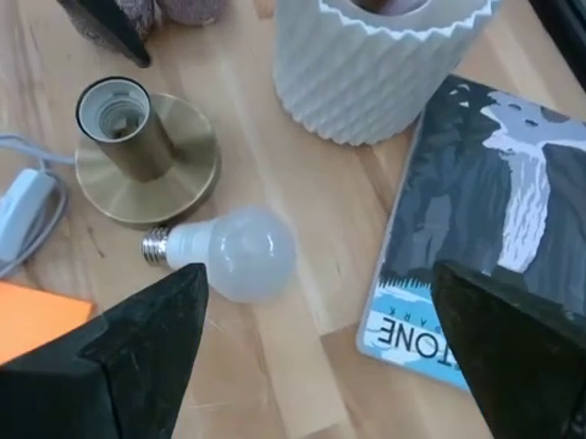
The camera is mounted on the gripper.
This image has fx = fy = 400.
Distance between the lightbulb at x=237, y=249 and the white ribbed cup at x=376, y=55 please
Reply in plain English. My estimate is 123 millimeters.
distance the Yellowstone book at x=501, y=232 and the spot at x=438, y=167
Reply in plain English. My estimate is 61 millimeters.
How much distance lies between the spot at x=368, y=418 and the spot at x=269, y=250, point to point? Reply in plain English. It comes to 123 millimeters.
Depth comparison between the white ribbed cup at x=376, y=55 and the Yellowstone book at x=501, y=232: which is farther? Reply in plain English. The Yellowstone book is further away.
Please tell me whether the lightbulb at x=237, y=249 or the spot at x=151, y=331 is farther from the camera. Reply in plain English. The lightbulb at x=237, y=249, I'd say.
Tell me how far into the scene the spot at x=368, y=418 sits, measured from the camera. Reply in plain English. Close to 246 millimeters.
